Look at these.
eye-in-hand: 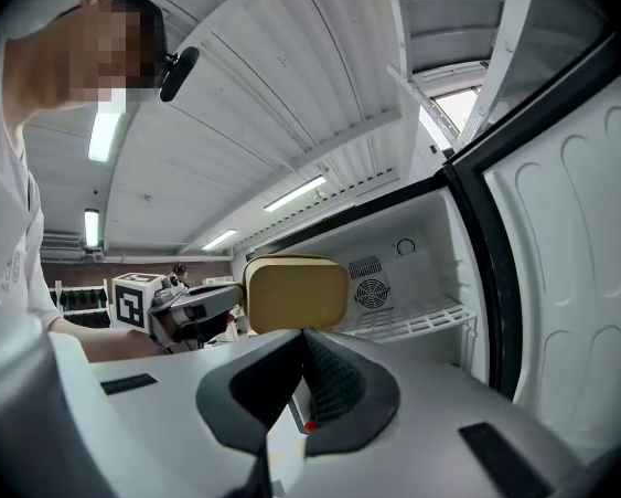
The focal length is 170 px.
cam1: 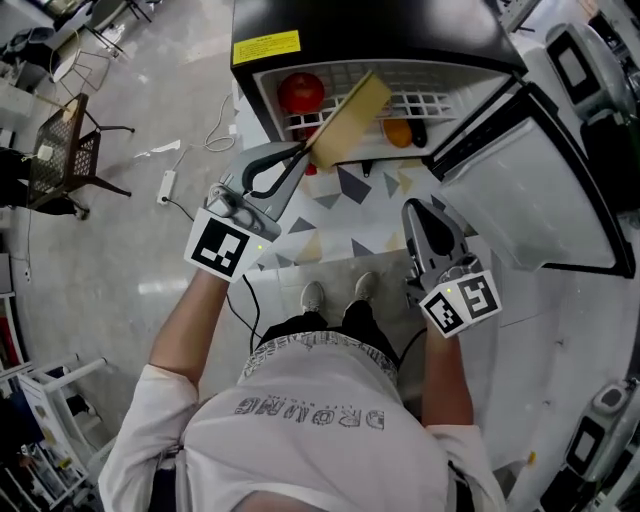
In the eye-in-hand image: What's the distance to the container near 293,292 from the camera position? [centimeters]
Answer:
~21 centimetres
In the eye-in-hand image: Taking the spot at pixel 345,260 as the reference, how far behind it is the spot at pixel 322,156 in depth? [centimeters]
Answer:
~170 centimetres
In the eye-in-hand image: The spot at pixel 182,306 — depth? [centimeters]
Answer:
~18 centimetres
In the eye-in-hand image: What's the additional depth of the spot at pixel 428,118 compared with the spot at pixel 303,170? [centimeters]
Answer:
~55 centimetres
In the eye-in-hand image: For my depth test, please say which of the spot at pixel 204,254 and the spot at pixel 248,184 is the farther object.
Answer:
the spot at pixel 204,254
